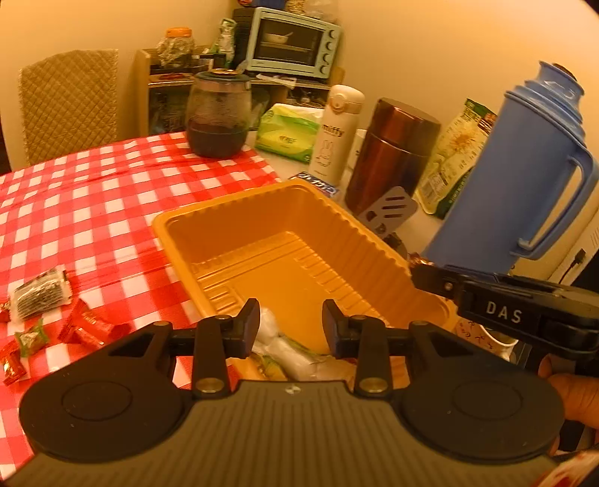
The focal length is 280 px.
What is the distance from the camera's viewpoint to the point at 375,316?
0.302 metres

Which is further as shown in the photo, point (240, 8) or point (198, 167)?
point (240, 8)

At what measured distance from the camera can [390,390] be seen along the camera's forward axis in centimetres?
5.7

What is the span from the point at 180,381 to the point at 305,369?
11.0 cm

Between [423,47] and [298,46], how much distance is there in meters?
0.552

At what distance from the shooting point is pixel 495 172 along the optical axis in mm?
246

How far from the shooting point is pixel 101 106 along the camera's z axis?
2.615 ft

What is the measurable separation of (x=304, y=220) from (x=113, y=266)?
248 mm

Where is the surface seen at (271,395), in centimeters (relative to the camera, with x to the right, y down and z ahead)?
(-0.5, 3.7, 5.6)

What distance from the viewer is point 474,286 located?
11.5 cm

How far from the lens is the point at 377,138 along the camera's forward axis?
38.1cm

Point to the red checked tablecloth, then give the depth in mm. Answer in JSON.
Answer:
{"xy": [94, 210], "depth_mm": 332}

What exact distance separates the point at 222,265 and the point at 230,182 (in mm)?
184

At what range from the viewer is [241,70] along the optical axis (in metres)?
0.994

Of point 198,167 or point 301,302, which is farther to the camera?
point 198,167

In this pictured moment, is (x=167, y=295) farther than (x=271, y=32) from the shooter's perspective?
No

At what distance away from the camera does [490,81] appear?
2.096 ft

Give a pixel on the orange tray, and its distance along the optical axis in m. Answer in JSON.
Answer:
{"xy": [232, 215], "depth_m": 0.315}

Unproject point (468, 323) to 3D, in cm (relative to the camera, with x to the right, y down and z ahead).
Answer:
(19.3, 9.6, 24.9)
